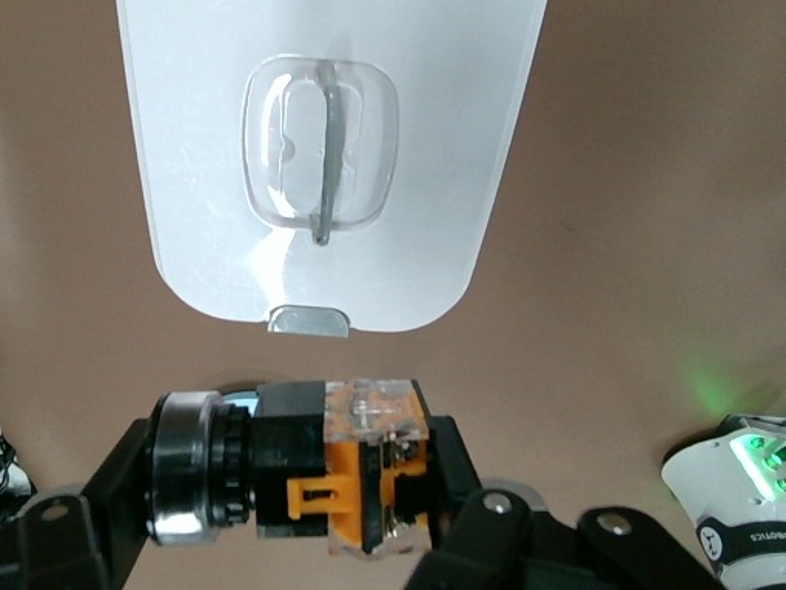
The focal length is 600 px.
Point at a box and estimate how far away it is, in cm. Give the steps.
Position in the image: (329, 50)
Edge pixels: (128, 91), (522, 96)
Size in pixels = √((522 − 128)² + (96 − 91)²) = 394 px
True size ≈ 23.8 cm
Depth = focal length × true size ÷ size in pixels = 600 × 23.8 ÷ 394 = 36.2 cm
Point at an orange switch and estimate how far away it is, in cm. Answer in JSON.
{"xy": [338, 472], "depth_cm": 13.6}
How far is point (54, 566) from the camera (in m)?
0.09
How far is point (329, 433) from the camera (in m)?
0.14
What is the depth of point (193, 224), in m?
0.42
